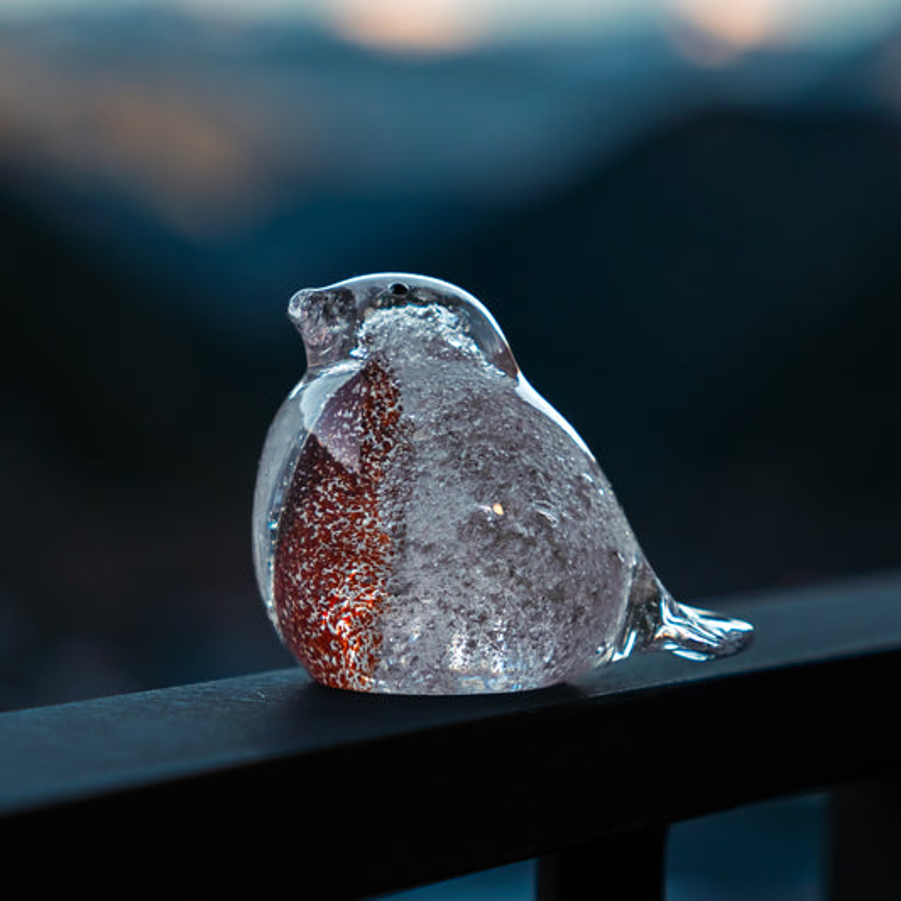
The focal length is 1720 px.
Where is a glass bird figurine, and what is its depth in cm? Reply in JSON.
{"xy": [443, 511], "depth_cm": 28.4}
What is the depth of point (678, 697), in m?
0.305
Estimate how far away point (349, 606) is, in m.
0.284
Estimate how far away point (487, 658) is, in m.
0.287
